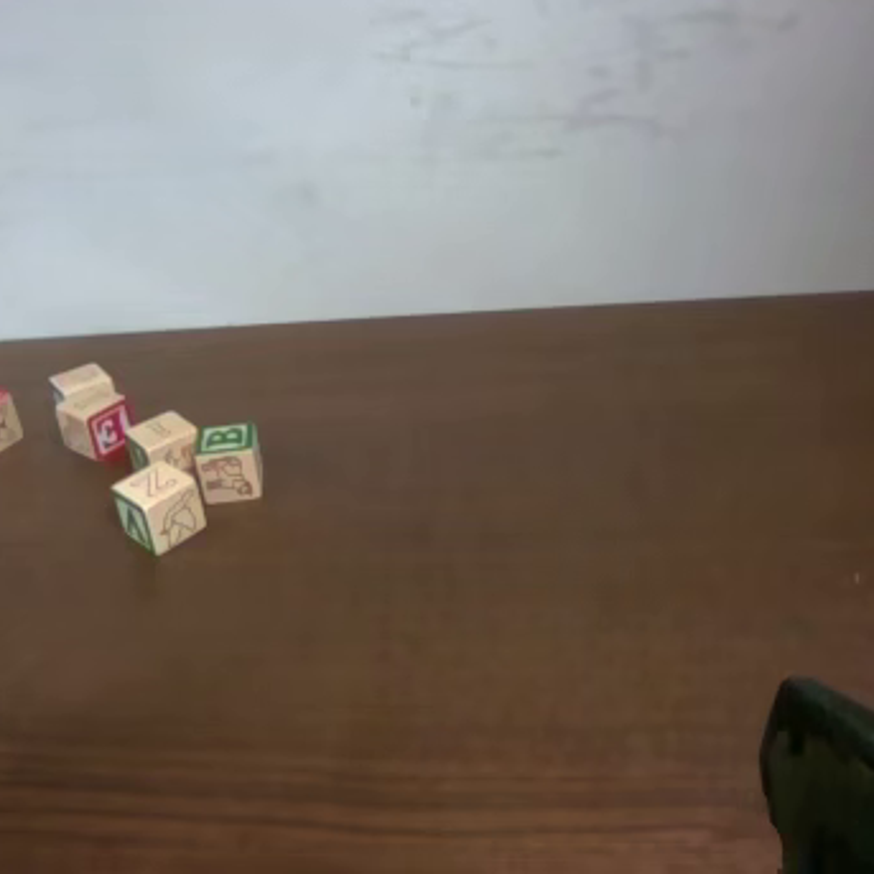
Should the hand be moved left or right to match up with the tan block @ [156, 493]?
Left
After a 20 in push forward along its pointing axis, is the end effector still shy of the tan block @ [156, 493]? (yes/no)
No
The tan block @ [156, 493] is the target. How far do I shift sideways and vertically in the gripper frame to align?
Left by 3.9 in, then down by 5.0 in
